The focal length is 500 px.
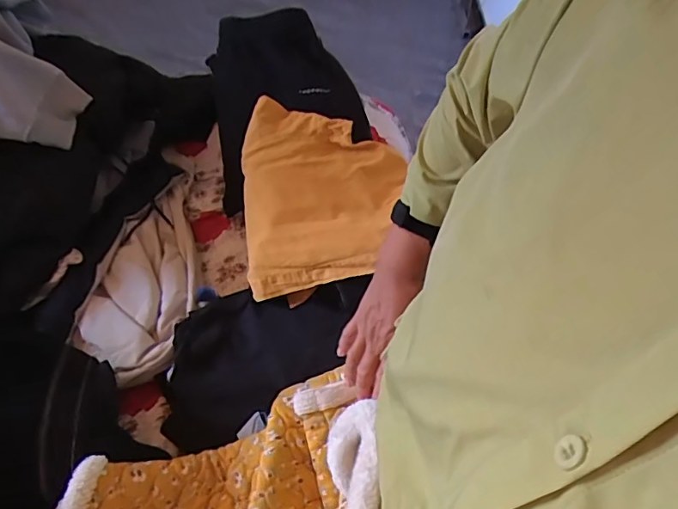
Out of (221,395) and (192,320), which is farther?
(192,320)

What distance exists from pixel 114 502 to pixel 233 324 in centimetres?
27.5

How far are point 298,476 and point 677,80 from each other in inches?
20.66

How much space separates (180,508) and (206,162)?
0.698 m

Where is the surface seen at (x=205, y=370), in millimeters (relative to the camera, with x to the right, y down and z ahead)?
(-191, 165, 711)

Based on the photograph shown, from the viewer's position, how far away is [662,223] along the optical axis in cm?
17.2

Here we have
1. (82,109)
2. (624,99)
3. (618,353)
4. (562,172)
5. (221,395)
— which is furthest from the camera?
(82,109)

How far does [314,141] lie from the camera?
2.747 ft

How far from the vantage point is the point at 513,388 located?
0.674 ft

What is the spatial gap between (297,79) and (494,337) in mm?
844

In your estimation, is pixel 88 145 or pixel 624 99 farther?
pixel 88 145

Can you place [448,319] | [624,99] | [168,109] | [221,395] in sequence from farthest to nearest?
[168,109], [221,395], [448,319], [624,99]

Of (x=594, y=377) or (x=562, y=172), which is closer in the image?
(x=594, y=377)

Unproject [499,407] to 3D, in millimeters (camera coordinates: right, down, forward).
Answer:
(68, 65, 210)

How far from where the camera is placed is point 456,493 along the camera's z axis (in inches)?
8.94

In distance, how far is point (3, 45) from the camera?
797 millimetres

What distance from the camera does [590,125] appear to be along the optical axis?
0.697 feet

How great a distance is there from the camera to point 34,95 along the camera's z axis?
803mm

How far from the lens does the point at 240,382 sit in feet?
2.291

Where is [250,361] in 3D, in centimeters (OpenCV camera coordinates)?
(-12.7, 15.4, 71.6)

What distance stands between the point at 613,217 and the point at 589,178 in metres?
0.023

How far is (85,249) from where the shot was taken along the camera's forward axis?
2.828ft

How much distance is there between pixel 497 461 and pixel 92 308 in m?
0.769
